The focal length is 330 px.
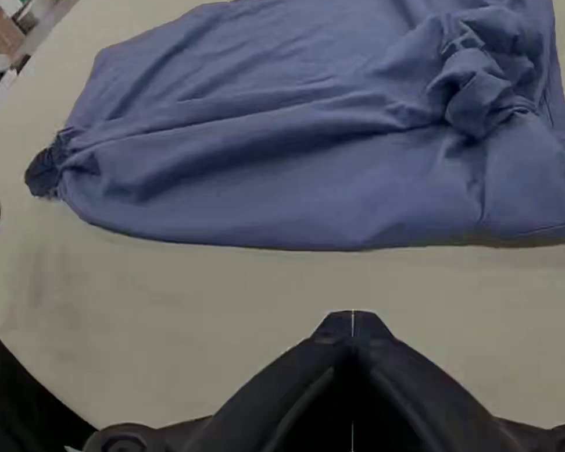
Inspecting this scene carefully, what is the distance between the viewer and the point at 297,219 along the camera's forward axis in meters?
0.232

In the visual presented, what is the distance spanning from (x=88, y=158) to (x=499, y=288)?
41.4 centimetres

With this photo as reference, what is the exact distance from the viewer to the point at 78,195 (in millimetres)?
352

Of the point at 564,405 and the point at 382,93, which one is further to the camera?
the point at 382,93

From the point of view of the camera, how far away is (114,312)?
0.889 ft

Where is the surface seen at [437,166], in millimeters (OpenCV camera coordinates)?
(102, -38, 200)

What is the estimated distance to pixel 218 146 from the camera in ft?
0.884

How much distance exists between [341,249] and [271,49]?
23.7 cm

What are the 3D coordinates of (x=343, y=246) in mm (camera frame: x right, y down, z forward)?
(39, 13, 212)

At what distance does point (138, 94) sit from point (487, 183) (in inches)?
16.22

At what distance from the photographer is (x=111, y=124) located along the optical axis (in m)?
0.388

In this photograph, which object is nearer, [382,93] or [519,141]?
[519,141]

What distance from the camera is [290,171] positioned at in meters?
0.249

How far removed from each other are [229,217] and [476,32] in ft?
0.820

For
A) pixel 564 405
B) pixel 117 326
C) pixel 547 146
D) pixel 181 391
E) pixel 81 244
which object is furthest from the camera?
pixel 81 244

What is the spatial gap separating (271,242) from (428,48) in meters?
0.198

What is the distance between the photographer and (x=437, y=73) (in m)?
0.221

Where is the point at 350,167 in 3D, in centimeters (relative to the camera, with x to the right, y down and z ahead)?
(4.8, -4.2, 22.9)

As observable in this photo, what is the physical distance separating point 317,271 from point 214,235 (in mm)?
88

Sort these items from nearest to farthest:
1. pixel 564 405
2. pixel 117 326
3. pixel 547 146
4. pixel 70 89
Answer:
pixel 564 405
pixel 547 146
pixel 117 326
pixel 70 89

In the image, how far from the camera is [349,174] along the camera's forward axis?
0.228m

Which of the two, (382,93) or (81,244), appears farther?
(81,244)

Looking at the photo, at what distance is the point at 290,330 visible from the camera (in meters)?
0.207
